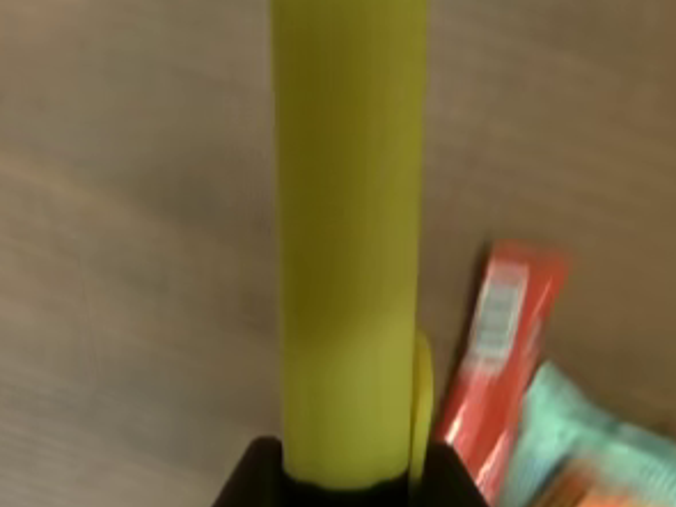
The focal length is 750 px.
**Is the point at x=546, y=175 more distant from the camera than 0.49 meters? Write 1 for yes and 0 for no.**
0

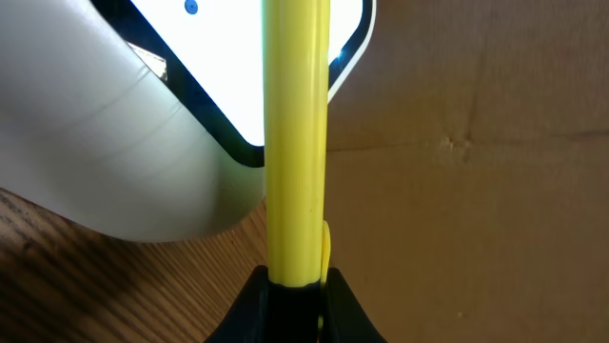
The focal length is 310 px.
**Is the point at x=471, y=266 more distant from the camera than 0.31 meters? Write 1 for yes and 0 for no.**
0

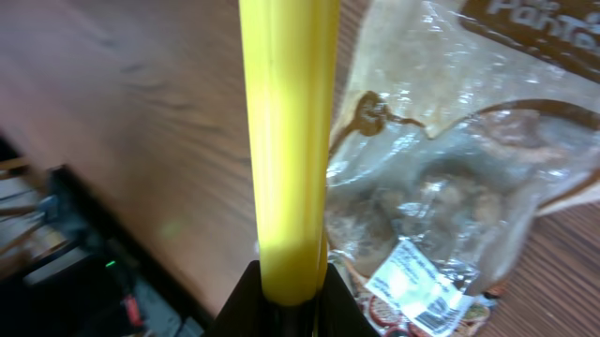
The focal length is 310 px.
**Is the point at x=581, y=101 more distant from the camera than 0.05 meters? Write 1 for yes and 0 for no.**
1

